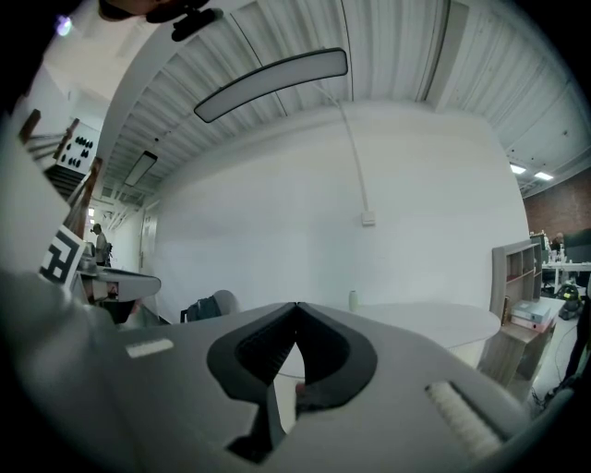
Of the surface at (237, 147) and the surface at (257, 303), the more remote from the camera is the surface at (237, 147).
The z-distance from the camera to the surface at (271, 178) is 43.7 inches.
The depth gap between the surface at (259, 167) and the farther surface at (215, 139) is 8.7 inches.
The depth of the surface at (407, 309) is 27.5 inches.
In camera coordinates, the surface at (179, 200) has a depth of 60.2 inches.
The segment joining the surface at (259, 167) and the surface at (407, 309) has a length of 62.3 inches.
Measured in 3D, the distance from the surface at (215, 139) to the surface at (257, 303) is 74.7 inches.
